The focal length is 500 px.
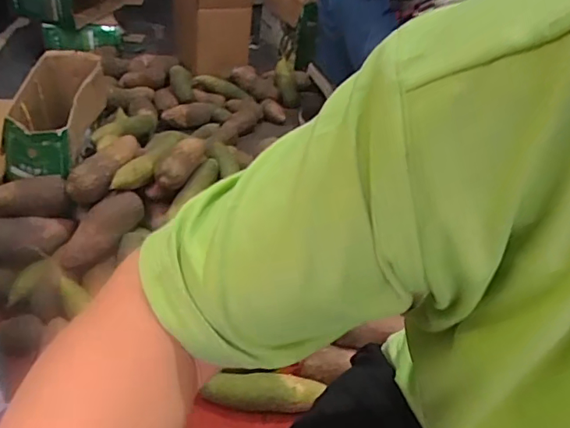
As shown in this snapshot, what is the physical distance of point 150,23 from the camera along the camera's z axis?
224.8 cm

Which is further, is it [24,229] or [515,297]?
[24,229]

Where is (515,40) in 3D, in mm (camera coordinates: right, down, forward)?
(74, -56, 174)

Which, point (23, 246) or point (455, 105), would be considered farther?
point (23, 246)

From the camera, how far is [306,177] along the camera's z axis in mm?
209

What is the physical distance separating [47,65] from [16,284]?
0.564 meters

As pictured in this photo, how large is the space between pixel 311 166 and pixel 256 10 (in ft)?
6.316

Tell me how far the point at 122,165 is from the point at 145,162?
4.5 centimetres

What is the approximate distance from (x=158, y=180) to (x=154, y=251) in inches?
27.58

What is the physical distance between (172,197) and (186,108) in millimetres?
583

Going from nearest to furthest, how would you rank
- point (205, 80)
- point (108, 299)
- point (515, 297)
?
1. point (515, 297)
2. point (108, 299)
3. point (205, 80)

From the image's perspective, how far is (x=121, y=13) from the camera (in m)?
2.052

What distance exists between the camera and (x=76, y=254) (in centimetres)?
85.1

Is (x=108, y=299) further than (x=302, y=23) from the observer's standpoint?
No

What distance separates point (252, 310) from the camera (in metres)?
0.213

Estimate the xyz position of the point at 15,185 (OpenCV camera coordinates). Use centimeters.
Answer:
(-48.2, -5.2, 85.0)

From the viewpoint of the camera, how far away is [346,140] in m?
0.202

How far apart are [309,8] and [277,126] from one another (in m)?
0.470

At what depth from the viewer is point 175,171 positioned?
35.84 inches

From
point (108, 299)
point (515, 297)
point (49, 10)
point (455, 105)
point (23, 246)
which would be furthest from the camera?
point (49, 10)

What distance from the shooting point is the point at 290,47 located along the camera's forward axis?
190.3 cm

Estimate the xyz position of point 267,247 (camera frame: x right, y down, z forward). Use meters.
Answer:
(-0.007, 0.014, 0.209)

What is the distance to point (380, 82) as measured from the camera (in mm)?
196
